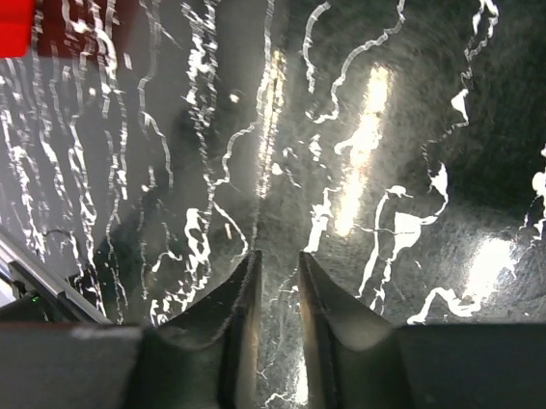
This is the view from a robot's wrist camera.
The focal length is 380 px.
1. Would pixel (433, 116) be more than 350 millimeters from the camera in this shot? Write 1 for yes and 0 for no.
0
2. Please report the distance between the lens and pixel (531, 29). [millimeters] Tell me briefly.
From the viewpoint of this photo, pixel (531, 29) is 131 millimeters away.
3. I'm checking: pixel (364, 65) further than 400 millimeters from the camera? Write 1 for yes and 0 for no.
0
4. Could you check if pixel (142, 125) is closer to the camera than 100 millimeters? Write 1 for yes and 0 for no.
0
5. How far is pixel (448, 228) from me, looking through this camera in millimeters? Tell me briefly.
From the viewpoint of this photo, pixel (448, 228) is 169 millimeters away.
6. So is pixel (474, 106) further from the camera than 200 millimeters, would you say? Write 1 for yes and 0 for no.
0
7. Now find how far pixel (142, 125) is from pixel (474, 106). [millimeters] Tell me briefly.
The segment joining pixel (474, 106) and pixel (142, 125) has a length of 224 millimeters.
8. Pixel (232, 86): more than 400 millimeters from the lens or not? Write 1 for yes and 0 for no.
0
